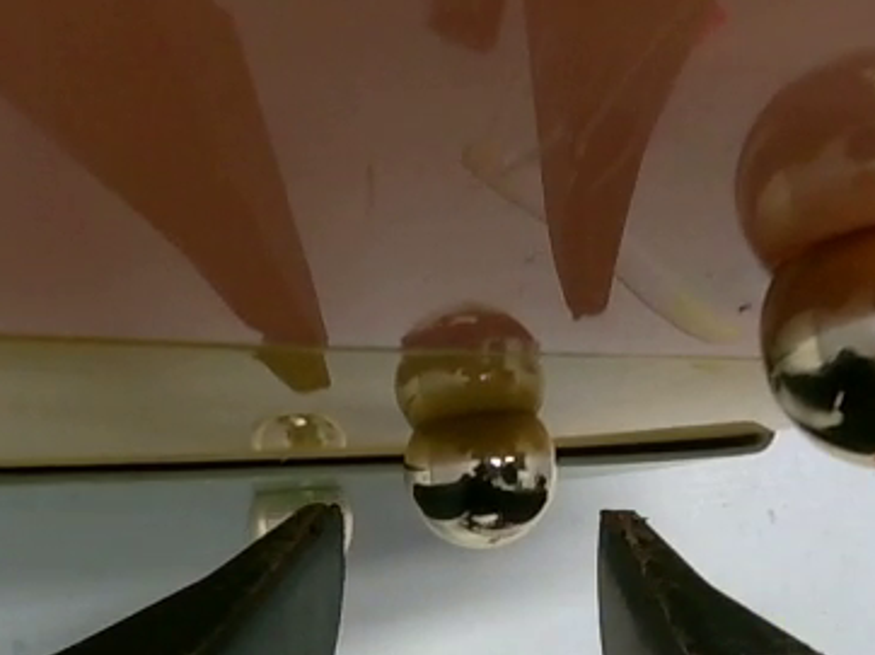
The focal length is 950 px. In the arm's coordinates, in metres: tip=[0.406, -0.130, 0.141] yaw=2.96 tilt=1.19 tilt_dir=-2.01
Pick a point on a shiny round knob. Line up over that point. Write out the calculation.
Shiny round knob: pixel (477, 472)
Going straight down, the gripper lands at: (467, 529)
Error right in the image ≈ -0.006 m
Error up in the image ≈ 0.006 m
Image right, in the arm's axes = (cos(yaw), sin(yaw)) = (cos(2.96), sin(2.96)) = (-0.984, 0.181)
Image up, in the arm's axes = (-sin(yaw), cos(yaw)) = (-0.181, -0.984)
Move = error right * image right + error up * image up = -0.006 * (-0.984, 0.181) + 0.006 * (-0.181, -0.984) = (0.005, -0.007) m
New position = tip + move = (0.406, -0.130) + (0.005, -0.007) = (0.411, -0.137) m
Length of the move = sqrt(0.005^2 + (-0.007)^2) = 0.009 m
Lined up before the move (within 0.02 m)? 0.009 < 0.02, so yes
